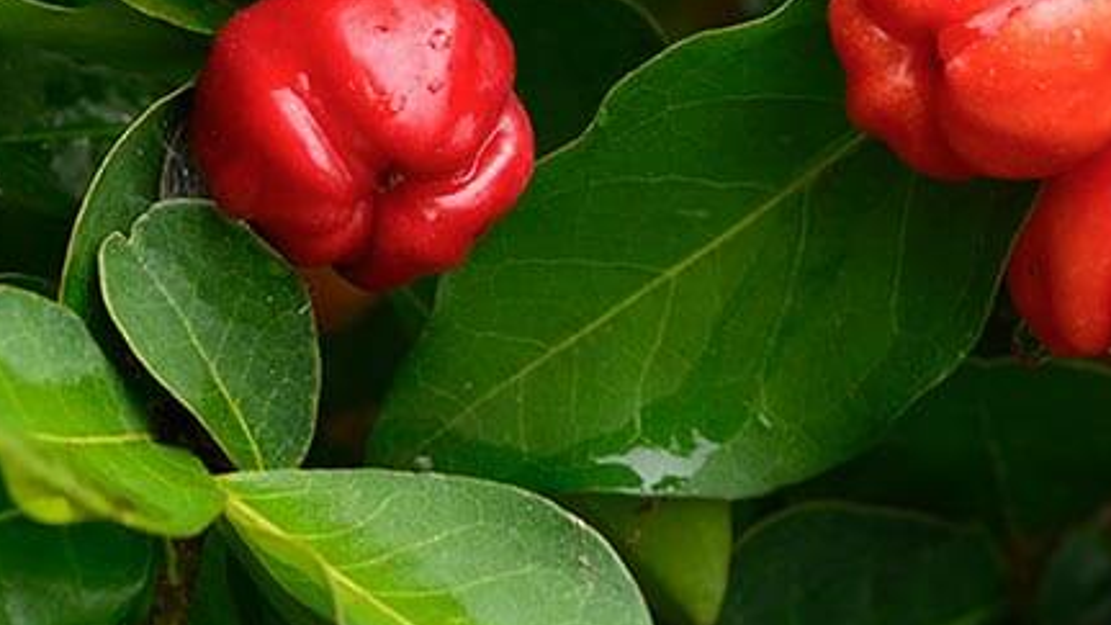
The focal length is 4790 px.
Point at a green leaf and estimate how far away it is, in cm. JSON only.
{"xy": [705, 289], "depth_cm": 29.5}
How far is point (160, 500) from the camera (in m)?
0.272
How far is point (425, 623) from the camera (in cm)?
26.7
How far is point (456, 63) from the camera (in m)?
0.285
